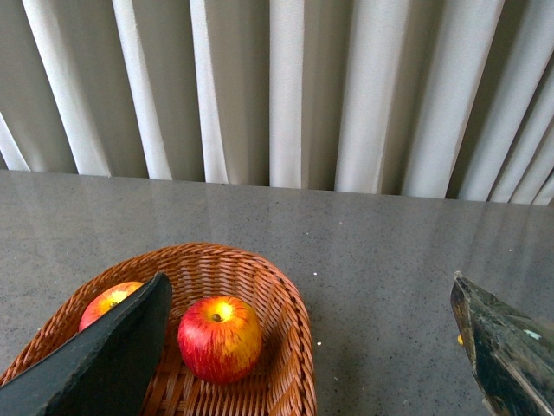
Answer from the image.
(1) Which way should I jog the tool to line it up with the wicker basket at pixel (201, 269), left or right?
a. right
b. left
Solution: b
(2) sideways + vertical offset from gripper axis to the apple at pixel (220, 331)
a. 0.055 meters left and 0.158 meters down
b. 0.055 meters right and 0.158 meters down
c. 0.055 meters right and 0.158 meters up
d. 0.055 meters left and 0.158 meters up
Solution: a
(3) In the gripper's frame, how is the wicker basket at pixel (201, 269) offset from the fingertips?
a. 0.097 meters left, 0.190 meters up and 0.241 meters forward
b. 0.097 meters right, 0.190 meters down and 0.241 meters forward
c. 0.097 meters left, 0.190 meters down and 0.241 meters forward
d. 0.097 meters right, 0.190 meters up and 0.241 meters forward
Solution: c
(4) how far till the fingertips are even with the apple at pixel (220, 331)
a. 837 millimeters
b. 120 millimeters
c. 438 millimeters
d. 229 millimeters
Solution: b
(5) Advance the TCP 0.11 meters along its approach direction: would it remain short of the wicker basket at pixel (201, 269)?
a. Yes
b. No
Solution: a
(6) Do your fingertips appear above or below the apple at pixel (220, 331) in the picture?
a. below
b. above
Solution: b
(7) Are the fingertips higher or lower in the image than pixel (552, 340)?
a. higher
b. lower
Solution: a
